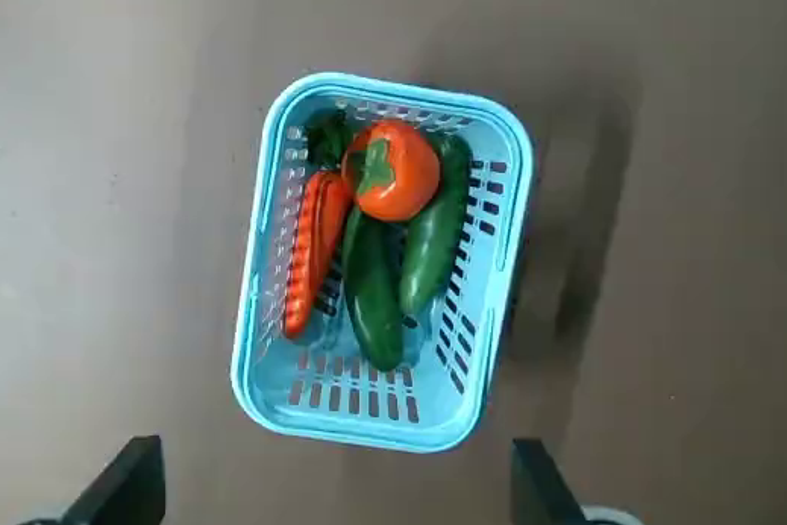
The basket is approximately 8 in in width.
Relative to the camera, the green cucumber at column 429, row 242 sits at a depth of 22 in.
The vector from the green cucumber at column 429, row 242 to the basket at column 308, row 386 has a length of 7 in.
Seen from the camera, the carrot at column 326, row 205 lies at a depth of 21 in.
